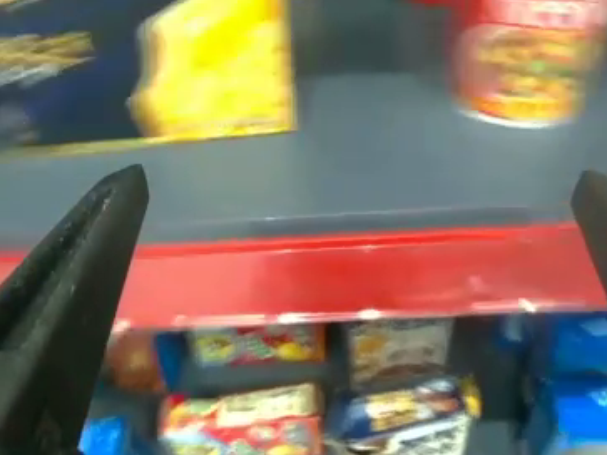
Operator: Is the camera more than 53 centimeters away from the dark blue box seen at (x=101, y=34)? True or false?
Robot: False
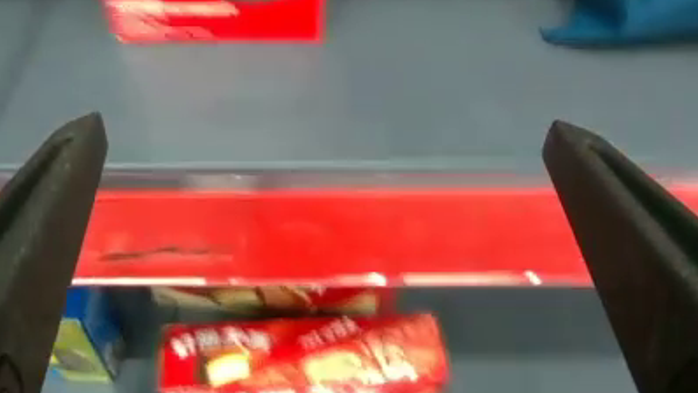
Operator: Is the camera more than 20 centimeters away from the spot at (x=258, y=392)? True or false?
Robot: True
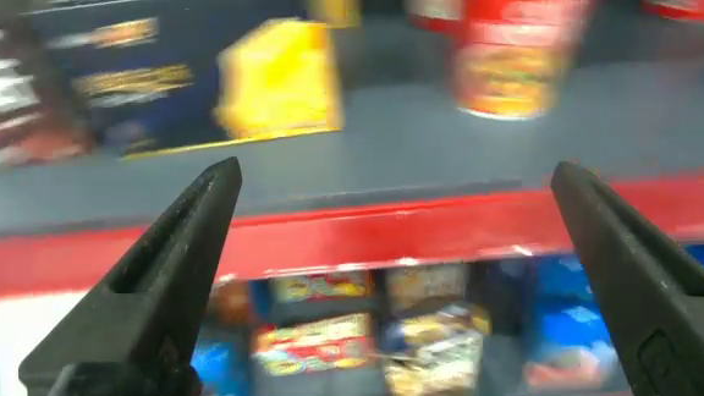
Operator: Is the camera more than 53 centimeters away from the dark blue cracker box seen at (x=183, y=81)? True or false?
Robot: False
